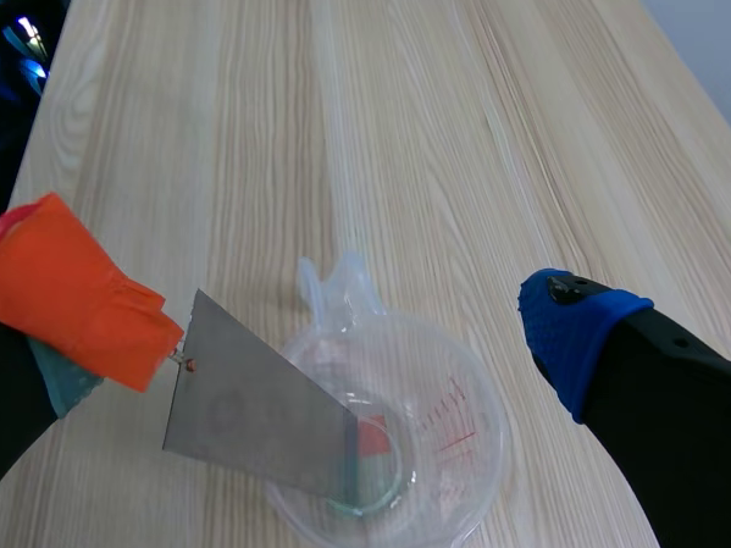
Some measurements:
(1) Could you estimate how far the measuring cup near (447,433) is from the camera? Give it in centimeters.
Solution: 26.1 cm
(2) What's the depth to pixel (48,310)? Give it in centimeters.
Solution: 7.6 cm
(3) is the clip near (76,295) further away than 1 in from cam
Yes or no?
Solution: yes
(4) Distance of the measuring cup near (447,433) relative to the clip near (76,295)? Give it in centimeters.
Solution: 22.1 cm
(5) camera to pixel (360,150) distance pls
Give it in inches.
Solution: 14.1 in
